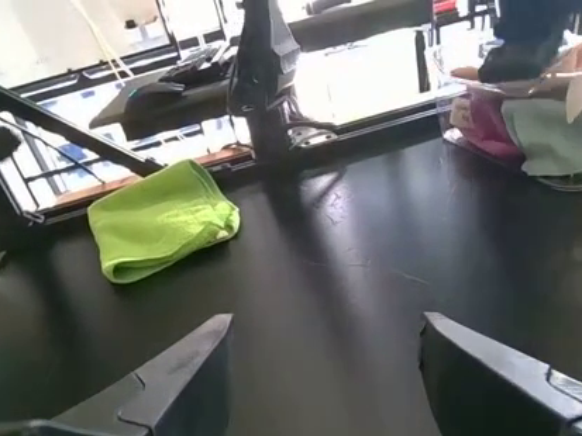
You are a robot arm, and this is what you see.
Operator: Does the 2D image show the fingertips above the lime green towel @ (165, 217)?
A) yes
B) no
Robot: B
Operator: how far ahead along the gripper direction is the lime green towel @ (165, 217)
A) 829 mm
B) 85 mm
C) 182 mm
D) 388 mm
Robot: D
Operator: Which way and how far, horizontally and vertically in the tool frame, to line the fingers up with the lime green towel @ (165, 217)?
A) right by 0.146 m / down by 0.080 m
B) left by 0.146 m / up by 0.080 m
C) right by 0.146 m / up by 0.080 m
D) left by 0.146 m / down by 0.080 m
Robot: D
